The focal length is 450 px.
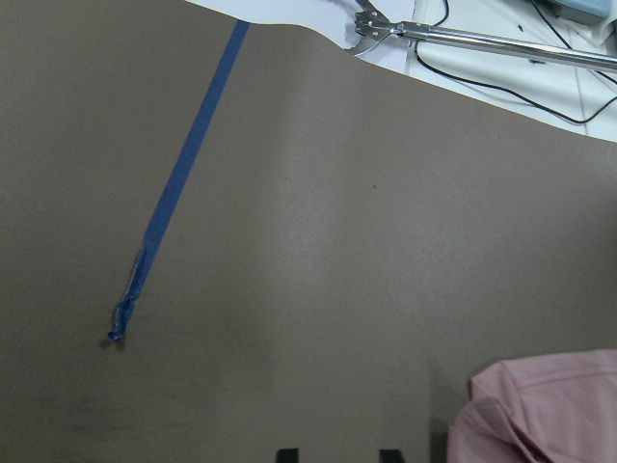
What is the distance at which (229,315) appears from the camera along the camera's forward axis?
0.239 meters

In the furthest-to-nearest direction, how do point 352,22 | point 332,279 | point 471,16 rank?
point 471,16 > point 352,22 > point 332,279

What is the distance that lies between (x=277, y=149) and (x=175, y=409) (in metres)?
0.168

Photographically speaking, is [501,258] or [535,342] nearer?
[535,342]

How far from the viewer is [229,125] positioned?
11.61 inches

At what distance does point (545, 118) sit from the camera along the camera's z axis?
550mm

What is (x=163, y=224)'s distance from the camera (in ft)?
0.830

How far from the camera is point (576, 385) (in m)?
0.270

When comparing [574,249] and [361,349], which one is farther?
[574,249]

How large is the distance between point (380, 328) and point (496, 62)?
467 mm

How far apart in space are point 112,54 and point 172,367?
0.212 metres

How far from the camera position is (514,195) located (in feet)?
1.079

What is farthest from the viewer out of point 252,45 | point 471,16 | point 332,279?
point 471,16

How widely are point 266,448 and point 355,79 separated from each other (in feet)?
0.857

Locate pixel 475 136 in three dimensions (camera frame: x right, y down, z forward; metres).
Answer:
(0.129, -0.076, 0.347)

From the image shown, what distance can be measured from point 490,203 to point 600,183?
111mm

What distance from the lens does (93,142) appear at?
0.874 feet

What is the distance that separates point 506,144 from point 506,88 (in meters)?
0.251

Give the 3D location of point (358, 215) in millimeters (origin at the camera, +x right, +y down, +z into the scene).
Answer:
(31, -12, 287)

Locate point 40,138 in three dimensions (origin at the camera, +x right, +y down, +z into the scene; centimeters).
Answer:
(-15.6, -5.6, 25.9)

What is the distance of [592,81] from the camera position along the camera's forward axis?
23.94 inches

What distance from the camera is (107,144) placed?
26.8cm

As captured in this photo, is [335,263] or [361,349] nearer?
[361,349]
